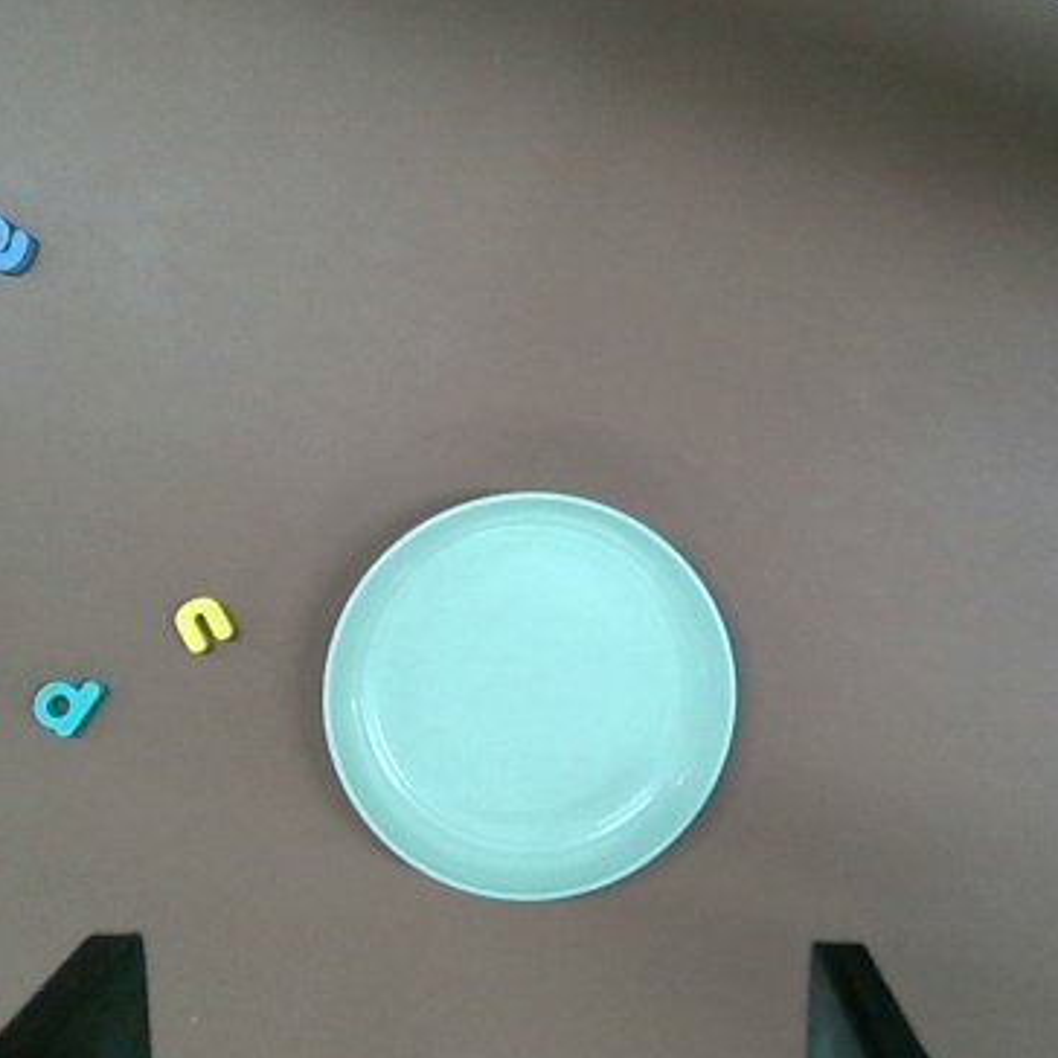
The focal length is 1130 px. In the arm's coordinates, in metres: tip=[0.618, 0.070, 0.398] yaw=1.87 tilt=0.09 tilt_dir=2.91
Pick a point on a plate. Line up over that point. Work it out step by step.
Plate: pixel (533, 667)
Spot straight below the gripper: (496, 647)
Offset right in the image ≈ 0.018 m
Offset up in the image ≈ -0.010 m
Image right, in the arm's axes = (cos(yaw), sin(yaw)) = (cos(1.87), sin(1.87)) = (-0.295, 0.956)
Image up, in the arm's axes = (-sin(yaw), cos(yaw)) = (-0.956, -0.295)
Move = offset right × image right + offset up × image up = 0.018 × (-0.295, 0.956) + (-0.010) × (-0.956, -0.295) = (0.004, 0.020) m
Goal = tip + move = (0.618, 0.070) + (0.004, 0.020) = (0.622, 0.090) m
Length of the move = √(0.004² + 0.020²) = 0.02040 m
Lined up before moving (within 0.02 m)? 0.02040 ≥ 0.02, so no
